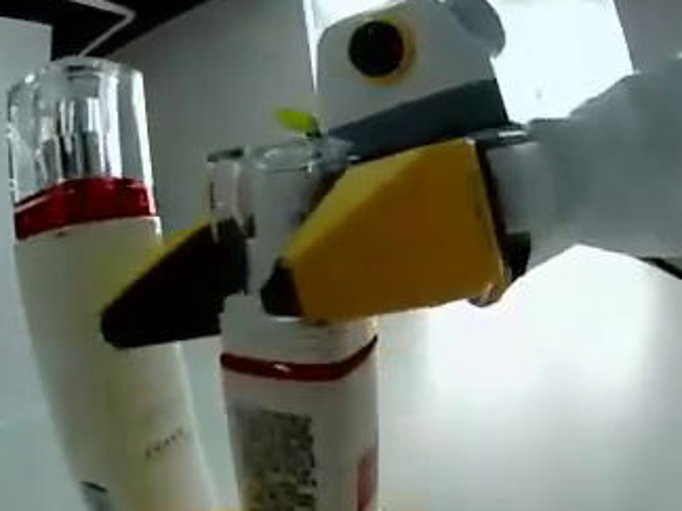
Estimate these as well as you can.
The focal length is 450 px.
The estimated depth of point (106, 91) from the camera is 0.4 feet.
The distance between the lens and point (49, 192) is 0.3 feet.
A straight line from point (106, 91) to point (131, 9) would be 11.6 feet long.
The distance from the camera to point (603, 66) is 6.3 feet.
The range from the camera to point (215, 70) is 8.7 feet.
